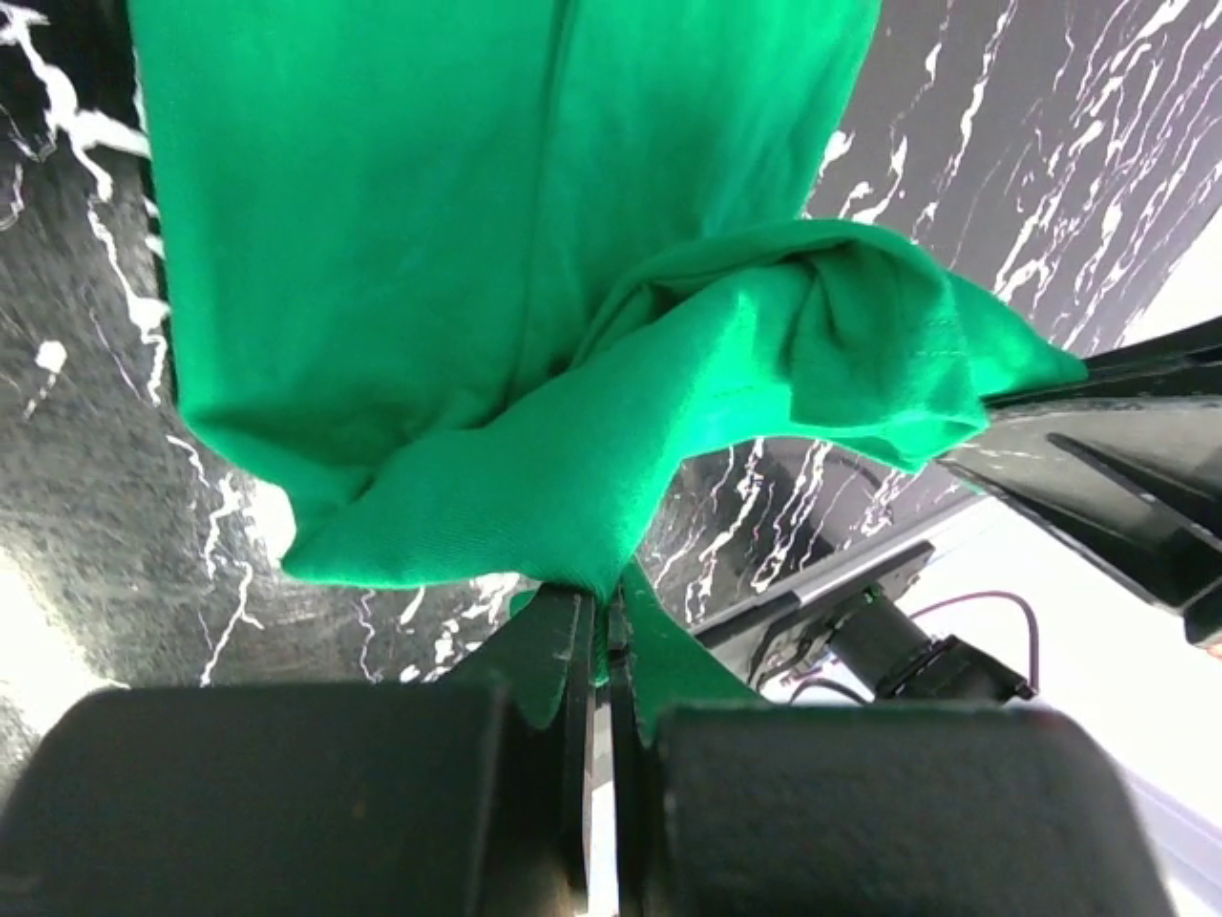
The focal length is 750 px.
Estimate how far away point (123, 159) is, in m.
0.142
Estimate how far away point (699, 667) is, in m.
0.085
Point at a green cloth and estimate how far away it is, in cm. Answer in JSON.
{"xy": [493, 266], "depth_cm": 19.7}
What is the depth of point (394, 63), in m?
0.154
